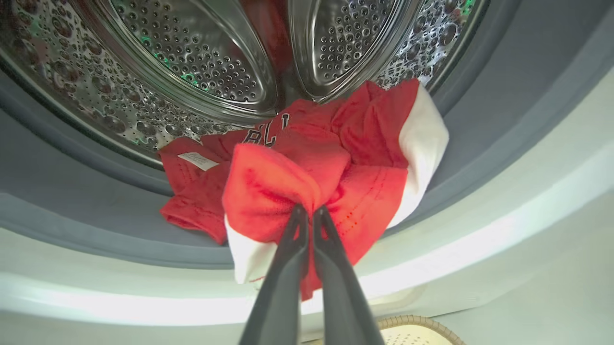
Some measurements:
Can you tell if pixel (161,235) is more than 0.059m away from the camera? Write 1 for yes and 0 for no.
1
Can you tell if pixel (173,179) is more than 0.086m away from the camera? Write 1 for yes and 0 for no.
1
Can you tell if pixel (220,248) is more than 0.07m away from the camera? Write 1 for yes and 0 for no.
1
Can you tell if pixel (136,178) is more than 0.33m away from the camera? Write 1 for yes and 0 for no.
0
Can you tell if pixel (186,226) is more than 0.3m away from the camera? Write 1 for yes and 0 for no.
0
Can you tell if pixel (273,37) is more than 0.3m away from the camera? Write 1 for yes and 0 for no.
1
